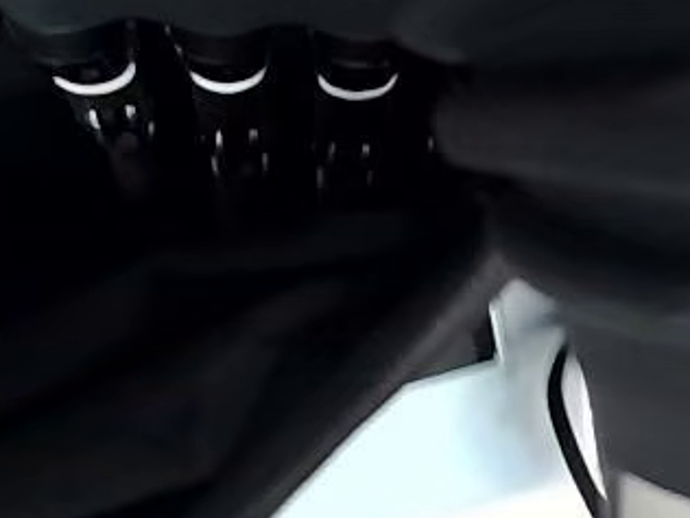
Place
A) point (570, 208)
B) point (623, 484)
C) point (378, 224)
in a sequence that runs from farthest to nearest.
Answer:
point (378, 224) > point (623, 484) > point (570, 208)

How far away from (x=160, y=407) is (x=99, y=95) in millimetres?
61

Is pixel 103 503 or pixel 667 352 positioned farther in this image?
pixel 103 503

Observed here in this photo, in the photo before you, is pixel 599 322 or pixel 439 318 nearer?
pixel 599 322

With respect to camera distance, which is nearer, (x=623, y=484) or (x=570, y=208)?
(x=570, y=208)

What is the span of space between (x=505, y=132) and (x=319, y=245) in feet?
0.19

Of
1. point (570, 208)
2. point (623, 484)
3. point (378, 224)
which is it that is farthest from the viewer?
point (378, 224)

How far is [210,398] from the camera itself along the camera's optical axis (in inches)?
5.08

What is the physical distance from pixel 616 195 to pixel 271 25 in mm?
46

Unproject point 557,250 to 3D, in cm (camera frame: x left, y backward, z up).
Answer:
(-2.4, -7.9, 0.1)

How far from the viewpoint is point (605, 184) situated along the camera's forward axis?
0.07 m

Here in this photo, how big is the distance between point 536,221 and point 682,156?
1.7 cm

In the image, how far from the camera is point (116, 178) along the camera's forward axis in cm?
13.1

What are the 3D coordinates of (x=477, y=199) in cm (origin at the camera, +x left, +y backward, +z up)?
(-1.9, -10.2, 0.8)

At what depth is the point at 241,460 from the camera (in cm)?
11.4

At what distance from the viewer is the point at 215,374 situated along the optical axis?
132mm

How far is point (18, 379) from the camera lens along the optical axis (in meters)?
0.13

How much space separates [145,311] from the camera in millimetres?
134

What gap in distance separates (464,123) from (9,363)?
0.10 meters

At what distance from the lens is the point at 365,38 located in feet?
0.28

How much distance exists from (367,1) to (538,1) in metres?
0.02

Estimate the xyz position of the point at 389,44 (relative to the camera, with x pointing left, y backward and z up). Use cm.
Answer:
(-0.5, -9.0, 2.7)

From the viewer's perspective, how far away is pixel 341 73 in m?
0.10
